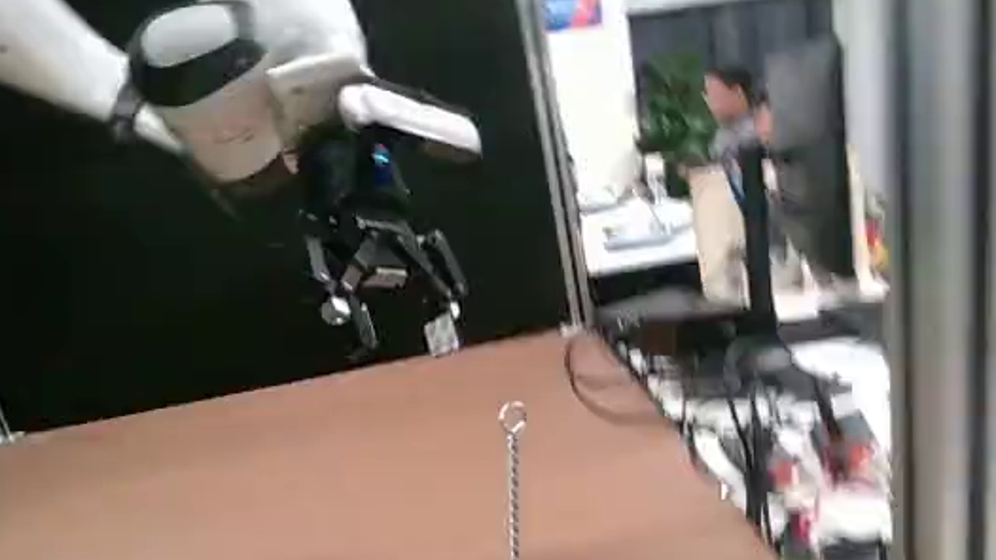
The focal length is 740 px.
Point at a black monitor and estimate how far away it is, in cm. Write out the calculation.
Location: (811, 212)
Edges: (801, 46), (816, 274)
Span in the image = √((816 - 801)² + (274 - 46)²) = 228 px
True span ≈ 33.6 cm
Depth = focal length · true span / span in the image = 740 · 33.6 / 228 = 109.1 cm
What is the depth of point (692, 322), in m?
1.115
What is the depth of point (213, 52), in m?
0.446
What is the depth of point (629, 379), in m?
1.165
